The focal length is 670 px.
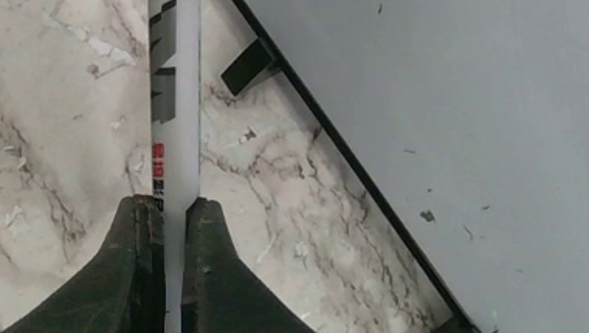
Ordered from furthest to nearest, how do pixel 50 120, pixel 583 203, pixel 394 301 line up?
pixel 394 301, pixel 50 120, pixel 583 203

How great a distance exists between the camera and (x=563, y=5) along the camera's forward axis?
0.236 metres

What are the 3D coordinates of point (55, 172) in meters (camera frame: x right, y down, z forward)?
(-0.117, 0.003, 0.318)

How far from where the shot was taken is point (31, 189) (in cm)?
31.6

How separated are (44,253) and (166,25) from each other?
22.6 cm

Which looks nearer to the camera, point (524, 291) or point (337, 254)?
point (524, 291)

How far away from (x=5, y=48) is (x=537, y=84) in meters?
0.242

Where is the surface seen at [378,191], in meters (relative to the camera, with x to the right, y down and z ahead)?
(0.037, 0.011, 0.316)

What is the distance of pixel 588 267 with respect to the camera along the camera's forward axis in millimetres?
271

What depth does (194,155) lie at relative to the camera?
0.448 feet

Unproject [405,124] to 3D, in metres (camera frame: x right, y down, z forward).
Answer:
(0.046, -0.018, 0.293)

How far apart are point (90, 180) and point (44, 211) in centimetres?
2.7

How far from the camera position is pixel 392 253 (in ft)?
1.126

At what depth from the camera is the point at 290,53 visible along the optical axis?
1.026 ft

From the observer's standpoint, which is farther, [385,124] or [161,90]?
[385,124]

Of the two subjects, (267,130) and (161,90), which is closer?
(161,90)

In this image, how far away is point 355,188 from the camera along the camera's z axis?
1.125 ft

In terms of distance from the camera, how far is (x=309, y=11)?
0.296 m

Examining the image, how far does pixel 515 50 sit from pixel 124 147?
18.1cm

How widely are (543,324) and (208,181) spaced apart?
6.24 inches

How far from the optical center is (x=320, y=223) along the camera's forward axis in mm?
338

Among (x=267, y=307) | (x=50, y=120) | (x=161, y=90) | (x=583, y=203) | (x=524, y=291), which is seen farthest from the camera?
(x=50, y=120)
